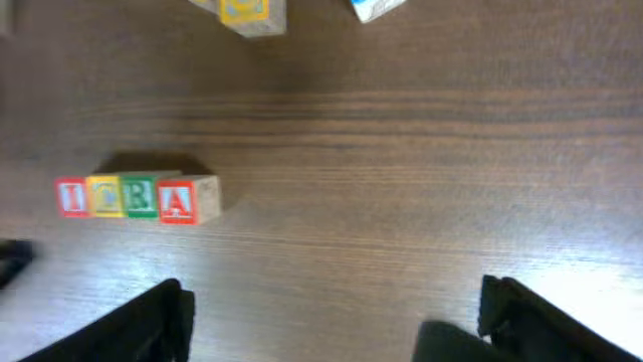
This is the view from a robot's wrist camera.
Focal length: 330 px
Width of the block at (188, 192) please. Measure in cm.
Approximately 4.1 centimeters
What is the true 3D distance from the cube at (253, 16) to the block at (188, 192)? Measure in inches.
Approximately 4.6 inches
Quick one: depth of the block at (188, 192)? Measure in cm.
Approximately 21.5 centimeters
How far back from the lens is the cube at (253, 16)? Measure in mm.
Approximately 188 millimeters
